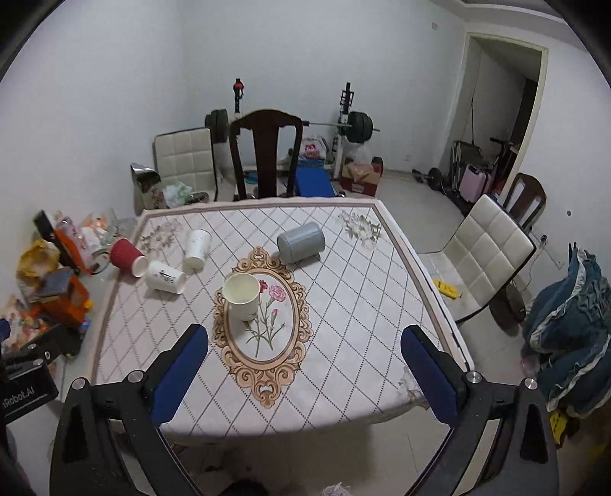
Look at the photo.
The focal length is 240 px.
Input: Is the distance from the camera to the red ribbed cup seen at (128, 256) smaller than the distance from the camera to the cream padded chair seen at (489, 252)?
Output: Yes
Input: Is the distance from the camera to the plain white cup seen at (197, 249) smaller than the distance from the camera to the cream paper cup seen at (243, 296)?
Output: No
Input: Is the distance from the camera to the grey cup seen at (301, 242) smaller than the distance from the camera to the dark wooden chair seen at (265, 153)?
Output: Yes
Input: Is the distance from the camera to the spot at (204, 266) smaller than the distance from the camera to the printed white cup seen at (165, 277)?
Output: No
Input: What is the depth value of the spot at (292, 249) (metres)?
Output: Roughly 0.568 metres.
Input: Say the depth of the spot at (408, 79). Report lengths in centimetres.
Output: Its depth is about 184.0 centimetres.
